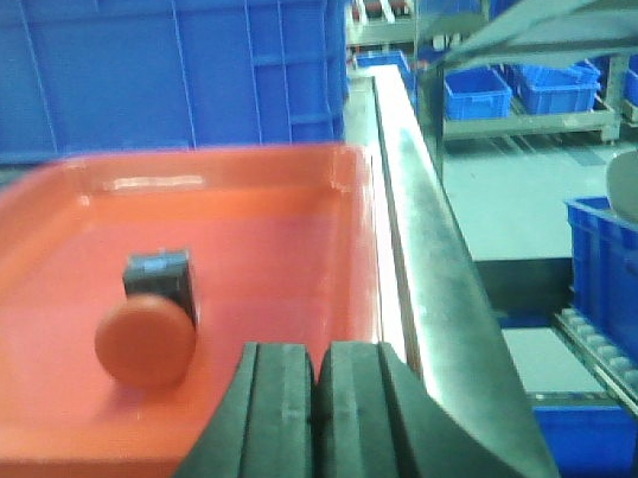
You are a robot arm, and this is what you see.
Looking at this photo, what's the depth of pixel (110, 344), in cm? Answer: approximately 24.3 cm
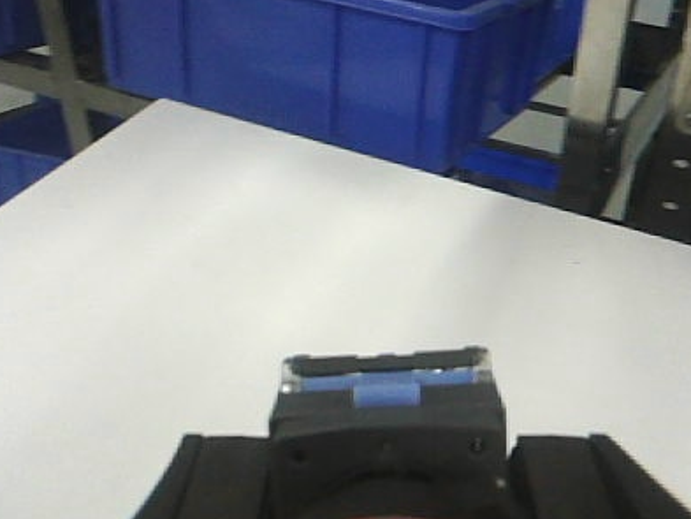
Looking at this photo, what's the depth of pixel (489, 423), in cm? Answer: approximately 11.0 cm
